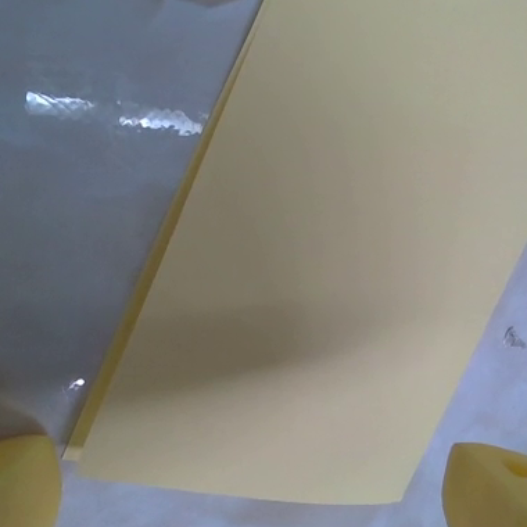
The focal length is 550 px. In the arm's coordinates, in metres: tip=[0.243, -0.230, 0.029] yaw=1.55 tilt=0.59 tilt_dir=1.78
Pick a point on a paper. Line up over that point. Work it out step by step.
Paper: pixel (426, 67)
Going straight down, the gripper lands at: (205, 414)
Error right in the picture ≈ 0.052 m
Error up in the picture ≈ 0.065 m
Picture right, in the arm's axes = (cos(yaw), sin(yaw)) = (cos(1.55), sin(1.55)) = (0.021, 1.000)
Picture up, in the arm's axes = (-sin(yaw), cos(yaw)) = (-1.000, 0.021)
Move = error right × picture right + error up × picture up = 0.052 × (0.021, 1.000) + 0.065 × (-1.000, 0.021) = (-0.064, 0.053) m
Goal = tip + move = (0.243, -0.230) + (-0.064, 0.053) = (0.179, -0.177) m
Distance to move = √((-0.064)² + 0.053²) = 0.083 m
Lined up already (within 0.02 m)? 0.083 ≥ 0.02, so no
